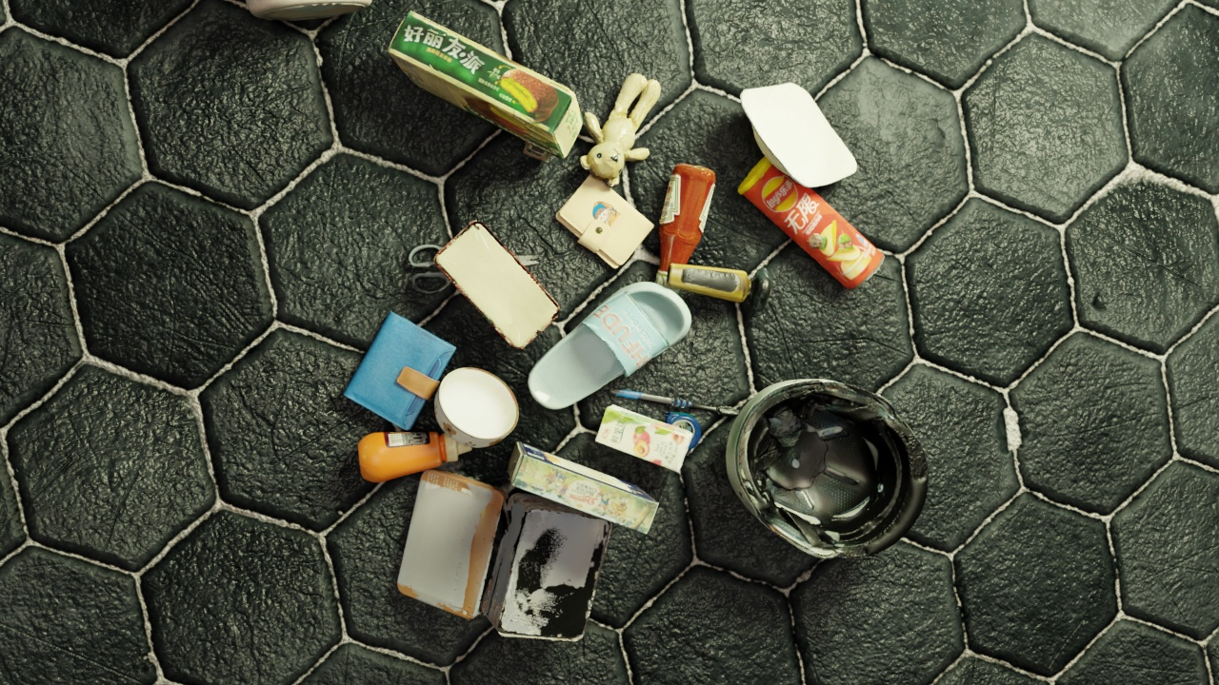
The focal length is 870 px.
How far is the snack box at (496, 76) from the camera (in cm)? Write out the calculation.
Edges: (389, 43), (578, 136)
Actual span: about 26.9 cm
Span in pixels = sqrt((578 - 389)^2 + (136 - 43)^2) = 211 px
Depth = focal length * actual span / span in pixels = 870 * 26.9 / 211 = 110.9 cm
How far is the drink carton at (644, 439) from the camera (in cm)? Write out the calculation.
Edges: (601, 421), (687, 453)
Actual span: about 12.6 cm
Span in pixels = sqrt((687 - 601)^2 + (453 - 421)^2) = 92 px
Depth = focal length * actual span / span in pixels = 870 * 12.6 / 92 = 119.2 cm
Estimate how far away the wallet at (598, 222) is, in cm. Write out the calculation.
Edges: (571, 194), (636, 249)
Actual span: about 11.7 cm
Span in pixels = sqrt((636 - 571)^2 + (249 - 194)^2) = 85 px
Depth = focal length * actual span / span in pixels = 870 * 11.7 / 85 = 119.8 cm
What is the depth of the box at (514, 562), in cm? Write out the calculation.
Edges: (406, 535), (594, 585)
Actual span: about 26.1 cm
Span in pixels = sqrt((594 - 406)^2 + (585 - 535)^2) = 195 px
Depth = focal length * actual span / span in pixels = 870 * 26.1 / 195 = 116.4 cm
